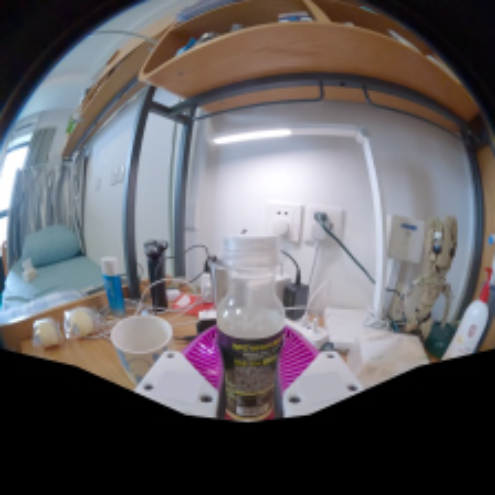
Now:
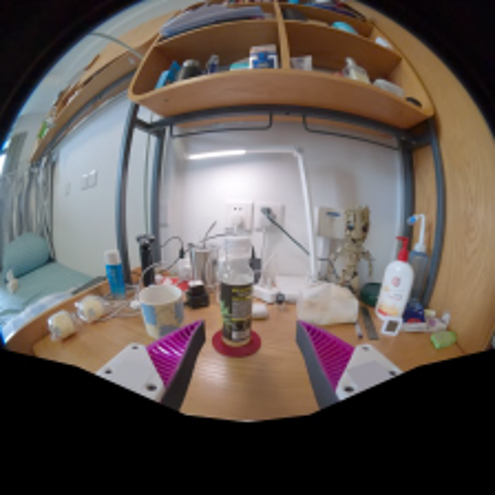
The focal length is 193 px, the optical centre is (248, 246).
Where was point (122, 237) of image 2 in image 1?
[129, 242]
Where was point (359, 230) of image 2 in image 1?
[445, 255]
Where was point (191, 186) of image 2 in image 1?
[223, 182]
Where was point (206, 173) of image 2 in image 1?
[242, 165]
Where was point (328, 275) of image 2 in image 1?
[392, 311]
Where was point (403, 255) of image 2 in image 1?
[485, 293]
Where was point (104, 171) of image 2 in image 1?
hidden
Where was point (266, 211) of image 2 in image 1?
[320, 217]
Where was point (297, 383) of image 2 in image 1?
out of view
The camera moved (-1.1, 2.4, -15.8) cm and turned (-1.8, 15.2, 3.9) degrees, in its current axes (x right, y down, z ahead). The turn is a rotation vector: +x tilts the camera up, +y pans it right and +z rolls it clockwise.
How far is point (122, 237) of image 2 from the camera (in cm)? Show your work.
Match in image 1: (129, 242)
Lens distortion: too large to triangulate
Depth by eye ≈ 44.6 cm
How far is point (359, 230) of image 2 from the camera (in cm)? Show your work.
Match in image 1: (445, 255)
Lens distortion: too large to triangulate
Depth by eye ≈ 38.6 cm
